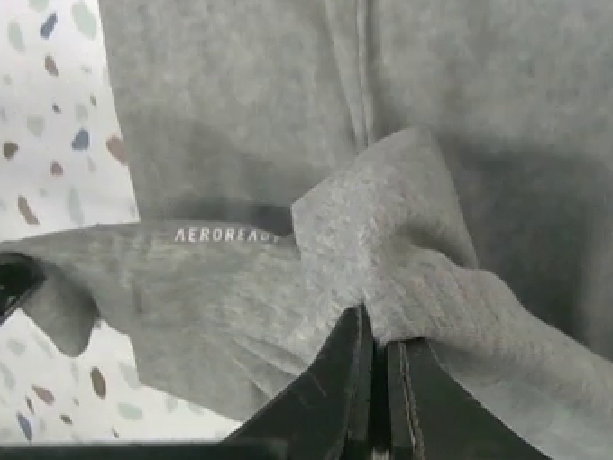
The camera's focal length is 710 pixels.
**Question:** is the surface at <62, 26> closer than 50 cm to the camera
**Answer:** yes

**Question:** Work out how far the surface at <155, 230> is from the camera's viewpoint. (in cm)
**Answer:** Roughly 26.1 cm from the viewpoint.

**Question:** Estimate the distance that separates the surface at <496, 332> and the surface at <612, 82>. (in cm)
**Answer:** Around 10.1 cm.

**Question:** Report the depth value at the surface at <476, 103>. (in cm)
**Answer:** 23.0 cm, roughly.

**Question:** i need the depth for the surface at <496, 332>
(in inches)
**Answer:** Its depth is about 6.1 in.

